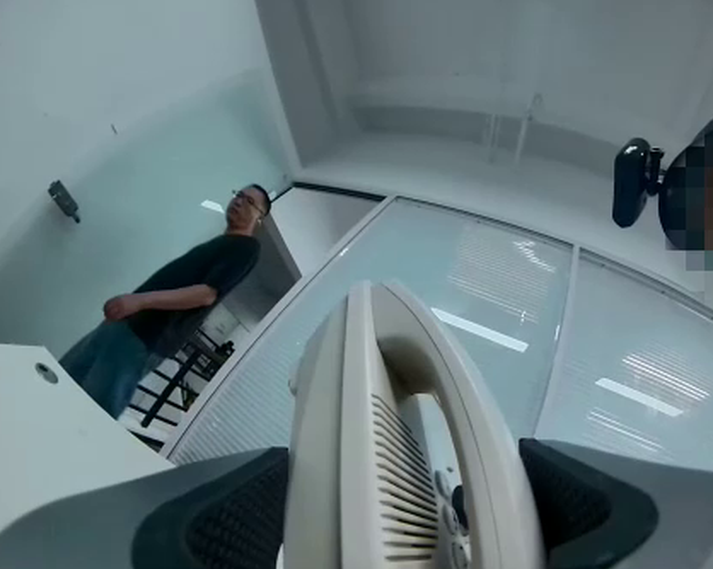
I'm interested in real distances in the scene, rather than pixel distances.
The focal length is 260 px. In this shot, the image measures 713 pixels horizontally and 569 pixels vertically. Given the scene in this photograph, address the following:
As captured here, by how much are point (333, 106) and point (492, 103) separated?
49.67 inches

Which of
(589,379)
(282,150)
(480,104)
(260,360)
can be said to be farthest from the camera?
(282,150)

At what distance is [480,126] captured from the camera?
4.825 feet

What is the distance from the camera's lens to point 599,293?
738 mm

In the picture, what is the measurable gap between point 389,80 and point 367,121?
42.4 cm

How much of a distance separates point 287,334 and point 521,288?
35.68 inches

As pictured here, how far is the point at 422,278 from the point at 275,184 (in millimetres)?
1356

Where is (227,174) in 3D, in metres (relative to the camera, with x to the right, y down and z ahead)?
(-0.792, -0.676, 1.493)

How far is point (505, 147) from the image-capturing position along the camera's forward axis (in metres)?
1.44

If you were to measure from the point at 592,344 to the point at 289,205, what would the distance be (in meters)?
2.11

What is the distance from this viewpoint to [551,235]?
0.94 metres

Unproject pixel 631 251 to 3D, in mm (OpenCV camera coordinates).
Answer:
(1239, -198, 787)

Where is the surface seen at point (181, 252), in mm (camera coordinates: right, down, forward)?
(-1035, -203, 1424)

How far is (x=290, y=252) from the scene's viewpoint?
2273 mm

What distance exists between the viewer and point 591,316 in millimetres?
698

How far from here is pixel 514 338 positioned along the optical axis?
28.78 inches

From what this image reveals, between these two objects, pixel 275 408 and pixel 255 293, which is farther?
pixel 255 293

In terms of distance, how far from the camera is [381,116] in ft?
6.35

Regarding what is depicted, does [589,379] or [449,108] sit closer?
[589,379]

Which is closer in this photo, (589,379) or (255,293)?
(589,379)

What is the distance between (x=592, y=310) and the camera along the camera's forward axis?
709 millimetres

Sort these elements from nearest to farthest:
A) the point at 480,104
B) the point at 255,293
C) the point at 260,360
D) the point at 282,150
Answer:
the point at 260,360, the point at 480,104, the point at 282,150, the point at 255,293

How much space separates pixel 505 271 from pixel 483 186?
0.62 m
